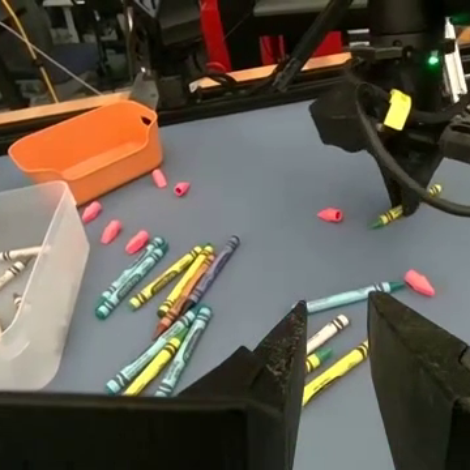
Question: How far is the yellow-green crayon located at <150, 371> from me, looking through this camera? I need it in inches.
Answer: Approximately 11.4 in

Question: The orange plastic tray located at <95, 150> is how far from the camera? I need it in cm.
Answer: Approximately 53.7 cm

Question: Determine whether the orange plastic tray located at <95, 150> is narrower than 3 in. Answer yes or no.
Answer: No

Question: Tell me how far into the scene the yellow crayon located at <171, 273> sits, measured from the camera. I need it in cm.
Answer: Approximately 36.2 cm

